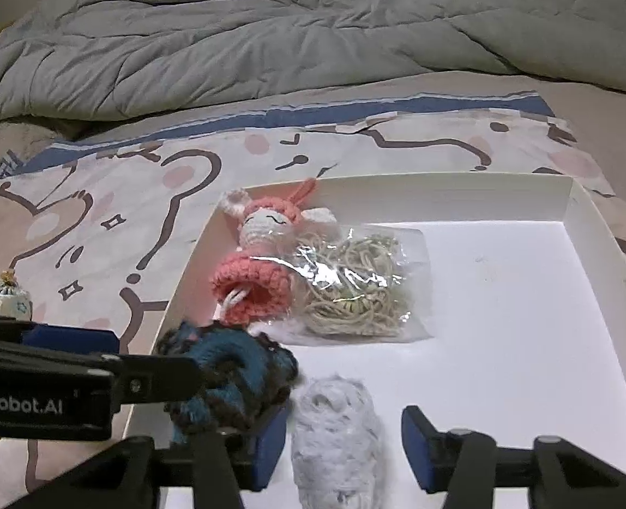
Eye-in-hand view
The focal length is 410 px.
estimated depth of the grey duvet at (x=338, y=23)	62.7 centimetres
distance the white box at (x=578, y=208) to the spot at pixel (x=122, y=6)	98.9 centimetres
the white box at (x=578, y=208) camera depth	29.0 centimetres
